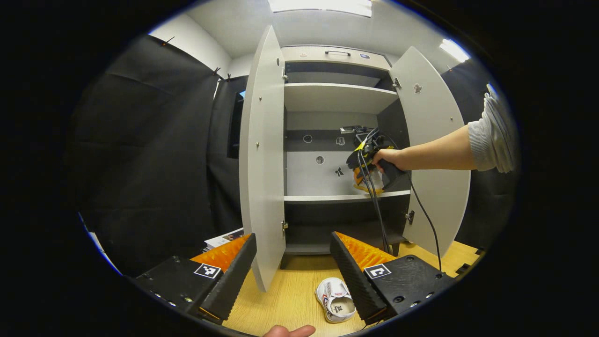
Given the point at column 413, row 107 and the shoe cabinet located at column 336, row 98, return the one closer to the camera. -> The nearer one is the point at column 413, row 107.
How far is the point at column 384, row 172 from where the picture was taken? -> 31 cm.
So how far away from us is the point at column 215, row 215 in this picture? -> The point at column 215, row 215 sits about 84 cm away.
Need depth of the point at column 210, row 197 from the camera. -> I'd estimate 83 cm.
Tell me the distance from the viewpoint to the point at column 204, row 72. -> 69 cm, roughly.
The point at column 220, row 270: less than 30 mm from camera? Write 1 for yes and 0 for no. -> 0
